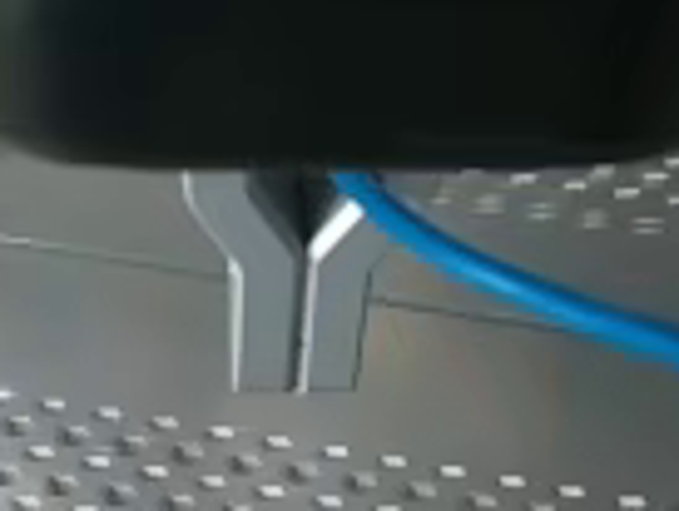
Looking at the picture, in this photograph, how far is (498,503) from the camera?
51.4 centimetres

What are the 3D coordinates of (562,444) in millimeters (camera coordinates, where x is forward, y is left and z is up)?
(532, -77, -65)

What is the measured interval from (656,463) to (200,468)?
156mm

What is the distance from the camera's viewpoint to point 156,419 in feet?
1.71

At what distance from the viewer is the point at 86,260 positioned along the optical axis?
0.56m

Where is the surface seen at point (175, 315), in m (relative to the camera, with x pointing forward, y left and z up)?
(0.549, 0.060, -0.022)

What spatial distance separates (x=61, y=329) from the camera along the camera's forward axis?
54.0 cm

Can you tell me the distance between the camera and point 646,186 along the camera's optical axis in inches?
24.03

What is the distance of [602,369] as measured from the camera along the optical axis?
0.55m

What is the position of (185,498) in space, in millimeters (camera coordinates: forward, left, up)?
(503, 52, -82)

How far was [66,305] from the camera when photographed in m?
0.55

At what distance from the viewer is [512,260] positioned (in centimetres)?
58.1

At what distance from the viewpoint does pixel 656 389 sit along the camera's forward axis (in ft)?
1.80
